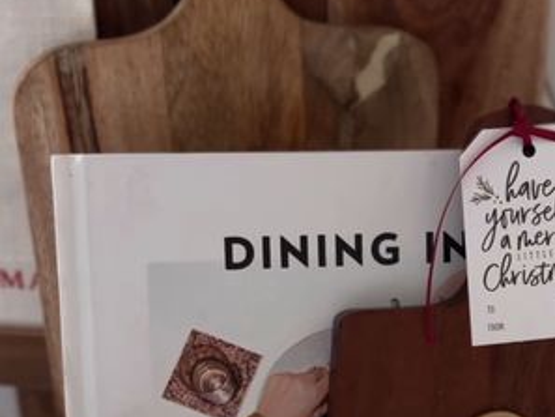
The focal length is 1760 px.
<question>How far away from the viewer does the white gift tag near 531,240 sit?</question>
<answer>Estimated at 63.2 cm.</answer>
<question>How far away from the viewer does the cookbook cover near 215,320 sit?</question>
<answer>Estimated at 63.3 cm.</answer>
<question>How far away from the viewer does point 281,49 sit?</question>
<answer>Estimated at 68.9 cm.</answer>
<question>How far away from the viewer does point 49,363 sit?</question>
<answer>Estimated at 73.8 cm.</answer>
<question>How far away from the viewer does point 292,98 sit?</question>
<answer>Estimated at 69.7 cm.</answer>
